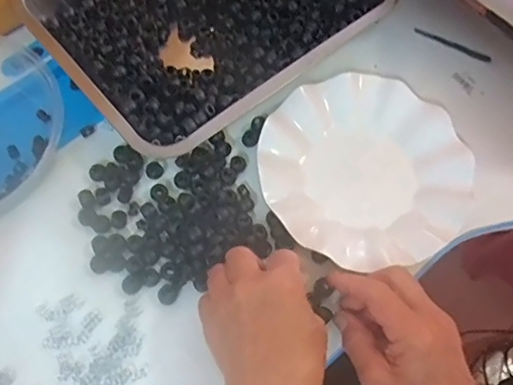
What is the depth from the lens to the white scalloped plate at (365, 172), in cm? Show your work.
Edges: (256, 166), (475, 166)
Real size parallel to the image plane: about 19.3 cm
Size in pixels = 475 - 256 = 219 px
Focal length: about 500 px
Depth = focal length * real size / size in pixels = 500 * 19.3 / 219 = 44.1 cm
